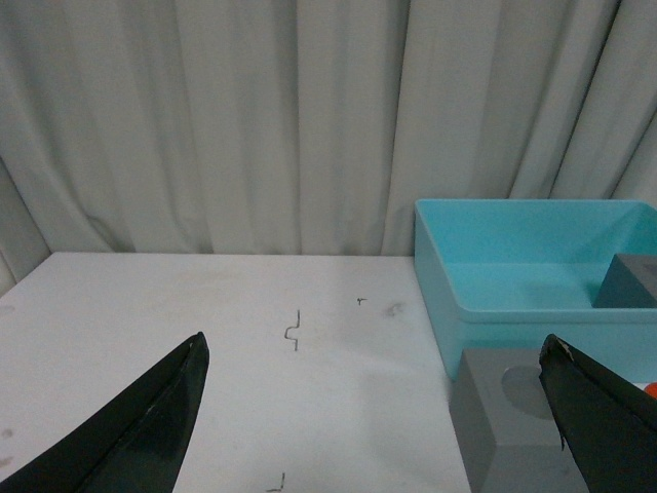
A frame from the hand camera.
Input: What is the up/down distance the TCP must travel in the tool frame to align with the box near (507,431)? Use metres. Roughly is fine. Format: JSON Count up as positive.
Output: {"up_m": -0.18}
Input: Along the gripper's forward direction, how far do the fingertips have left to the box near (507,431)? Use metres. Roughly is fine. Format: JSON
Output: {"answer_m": 0.10}
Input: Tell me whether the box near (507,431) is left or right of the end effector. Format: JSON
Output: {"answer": "right"}
